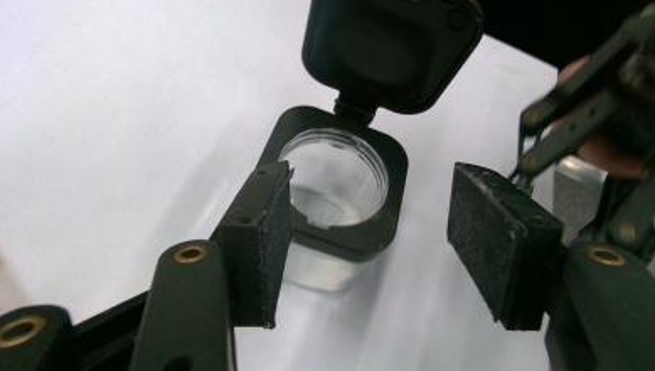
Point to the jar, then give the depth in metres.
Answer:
[335, 193], 0.273 metres

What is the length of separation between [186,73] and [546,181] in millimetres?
326

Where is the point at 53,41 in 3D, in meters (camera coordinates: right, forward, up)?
(-0.209, 0.281, 0.110)

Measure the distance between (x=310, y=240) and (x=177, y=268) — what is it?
10.1 centimetres

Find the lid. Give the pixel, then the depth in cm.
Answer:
(391, 41), 16.4 cm

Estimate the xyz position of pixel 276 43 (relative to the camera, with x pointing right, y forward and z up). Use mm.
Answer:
(-46, 333, 129)

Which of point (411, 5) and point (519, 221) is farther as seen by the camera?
point (411, 5)

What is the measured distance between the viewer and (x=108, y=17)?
0.998 feet

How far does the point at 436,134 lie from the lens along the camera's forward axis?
32.2cm

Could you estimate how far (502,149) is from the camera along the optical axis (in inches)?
13.04

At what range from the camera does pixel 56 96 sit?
0.260m

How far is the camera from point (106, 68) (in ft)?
0.922

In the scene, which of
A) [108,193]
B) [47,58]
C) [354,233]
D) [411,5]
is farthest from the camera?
[47,58]

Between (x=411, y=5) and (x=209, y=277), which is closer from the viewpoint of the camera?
(x=209, y=277)

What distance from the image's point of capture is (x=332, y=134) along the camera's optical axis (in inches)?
7.83

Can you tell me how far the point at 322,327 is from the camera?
226 millimetres

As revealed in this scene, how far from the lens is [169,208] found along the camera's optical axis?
240mm

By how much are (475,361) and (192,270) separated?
23.3 centimetres

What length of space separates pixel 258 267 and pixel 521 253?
0.052m
